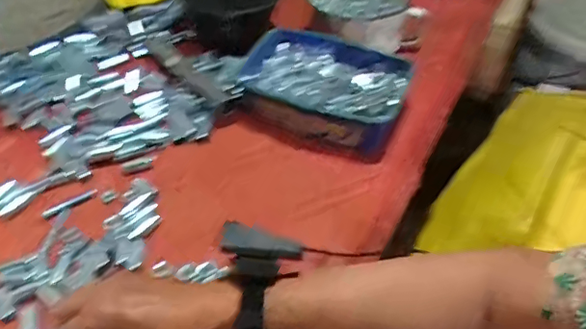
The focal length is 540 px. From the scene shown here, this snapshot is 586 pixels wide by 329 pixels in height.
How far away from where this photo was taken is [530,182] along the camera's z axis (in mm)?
985

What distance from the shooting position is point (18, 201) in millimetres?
592

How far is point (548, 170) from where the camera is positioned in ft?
3.180

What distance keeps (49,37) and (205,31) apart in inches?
8.74

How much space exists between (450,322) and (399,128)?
0.320 metres

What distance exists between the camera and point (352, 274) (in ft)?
1.533

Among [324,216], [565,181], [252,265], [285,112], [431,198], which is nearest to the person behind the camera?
[252,265]

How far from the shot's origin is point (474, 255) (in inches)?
17.63

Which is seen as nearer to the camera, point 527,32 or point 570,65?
point 527,32

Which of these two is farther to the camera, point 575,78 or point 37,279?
point 575,78

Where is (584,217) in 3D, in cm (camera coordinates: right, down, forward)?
(54.3, 10.0, 100.3)

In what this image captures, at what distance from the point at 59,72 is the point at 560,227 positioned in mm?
892

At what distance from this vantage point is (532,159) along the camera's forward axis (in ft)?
3.064

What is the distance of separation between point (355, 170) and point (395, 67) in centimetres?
16.4

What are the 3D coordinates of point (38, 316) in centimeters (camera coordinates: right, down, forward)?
(-23.5, 14.1, 49.7)

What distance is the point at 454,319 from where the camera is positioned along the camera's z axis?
17.96 inches

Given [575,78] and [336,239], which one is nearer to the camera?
[336,239]

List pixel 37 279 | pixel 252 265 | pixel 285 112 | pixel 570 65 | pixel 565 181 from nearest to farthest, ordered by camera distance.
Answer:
pixel 252 265 → pixel 37 279 → pixel 285 112 → pixel 565 181 → pixel 570 65

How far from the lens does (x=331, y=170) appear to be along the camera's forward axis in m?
0.644

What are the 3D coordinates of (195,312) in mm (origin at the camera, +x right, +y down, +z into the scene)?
(-78, 118, 430)

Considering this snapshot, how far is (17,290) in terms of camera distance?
1.684 feet

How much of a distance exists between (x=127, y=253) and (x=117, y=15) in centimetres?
40.4

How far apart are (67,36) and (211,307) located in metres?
0.525
